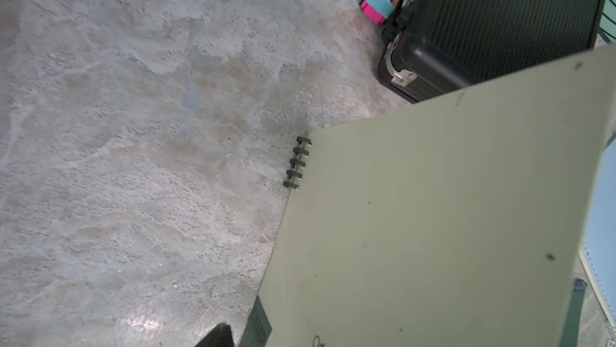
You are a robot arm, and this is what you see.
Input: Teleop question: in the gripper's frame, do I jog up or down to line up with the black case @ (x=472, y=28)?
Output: up
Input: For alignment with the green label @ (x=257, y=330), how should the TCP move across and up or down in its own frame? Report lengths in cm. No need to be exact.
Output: left 6, down 9
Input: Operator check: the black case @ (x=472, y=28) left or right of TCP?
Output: right
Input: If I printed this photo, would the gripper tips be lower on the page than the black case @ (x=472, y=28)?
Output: yes
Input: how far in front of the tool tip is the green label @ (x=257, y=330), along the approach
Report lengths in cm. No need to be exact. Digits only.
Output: 6
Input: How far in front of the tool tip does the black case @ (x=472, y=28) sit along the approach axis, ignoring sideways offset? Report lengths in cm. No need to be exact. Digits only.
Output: 18
